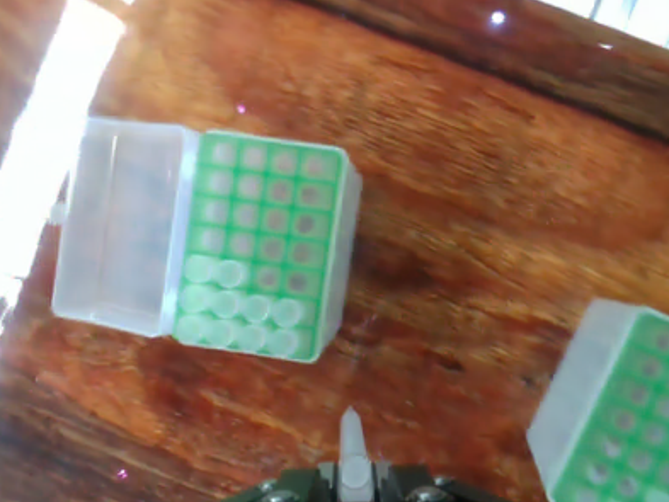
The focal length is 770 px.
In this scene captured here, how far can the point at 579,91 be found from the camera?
1.818 feet

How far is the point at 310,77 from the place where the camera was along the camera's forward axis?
57.5 cm

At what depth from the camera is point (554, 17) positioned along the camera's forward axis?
55.5cm

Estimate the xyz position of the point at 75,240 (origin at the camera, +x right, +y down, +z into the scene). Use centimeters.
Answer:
(-16.9, -0.7, 51.2)

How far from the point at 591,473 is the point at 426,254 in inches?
7.96

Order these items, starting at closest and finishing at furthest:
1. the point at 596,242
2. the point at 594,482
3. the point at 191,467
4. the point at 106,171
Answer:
the point at 594,482
the point at 106,171
the point at 596,242
the point at 191,467

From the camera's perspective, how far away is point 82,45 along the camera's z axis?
0.593 metres

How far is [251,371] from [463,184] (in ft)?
0.699

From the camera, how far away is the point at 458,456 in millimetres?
568

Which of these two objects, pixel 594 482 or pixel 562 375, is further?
pixel 562 375

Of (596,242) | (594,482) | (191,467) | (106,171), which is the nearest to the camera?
(594,482)

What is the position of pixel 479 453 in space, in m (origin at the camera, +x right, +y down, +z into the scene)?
(0.108, 0.151, 0.566)

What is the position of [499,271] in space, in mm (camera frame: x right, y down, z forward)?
(122, 15, 563)

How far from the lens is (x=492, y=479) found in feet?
1.856

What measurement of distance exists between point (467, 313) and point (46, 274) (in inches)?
12.65

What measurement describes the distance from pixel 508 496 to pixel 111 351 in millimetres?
319

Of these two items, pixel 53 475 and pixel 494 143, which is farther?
pixel 53 475

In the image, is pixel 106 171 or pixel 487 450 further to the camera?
pixel 487 450

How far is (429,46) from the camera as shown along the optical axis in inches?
22.25

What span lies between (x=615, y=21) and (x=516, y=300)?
214mm

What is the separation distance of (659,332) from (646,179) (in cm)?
16.6

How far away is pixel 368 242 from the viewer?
0.573m

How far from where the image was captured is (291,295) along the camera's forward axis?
17.26 inches
